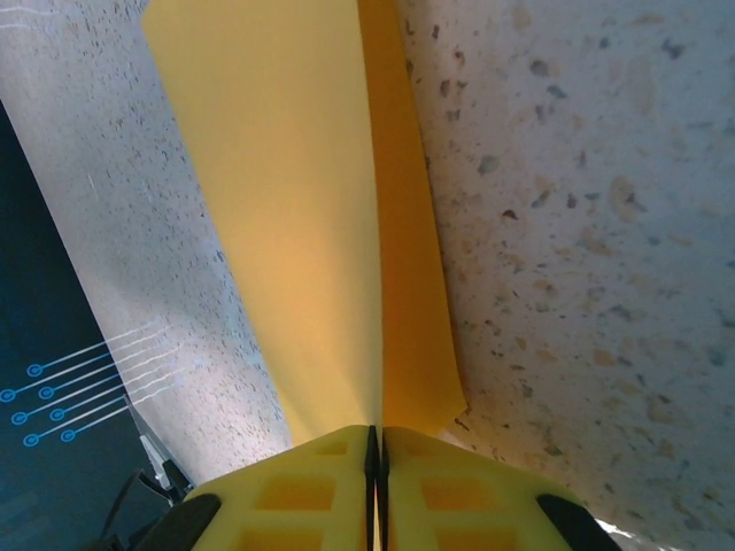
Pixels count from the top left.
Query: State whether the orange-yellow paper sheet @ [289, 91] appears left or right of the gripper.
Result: left
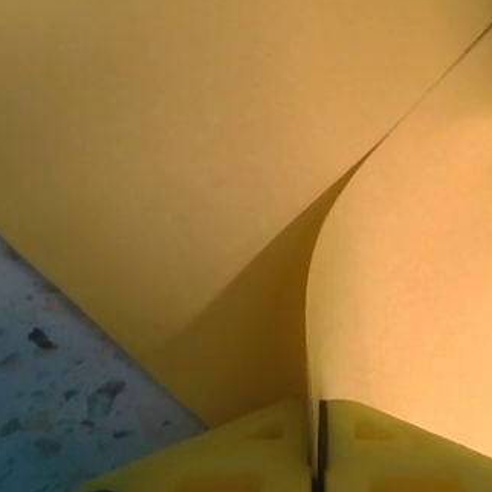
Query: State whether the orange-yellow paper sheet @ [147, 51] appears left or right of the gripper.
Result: left
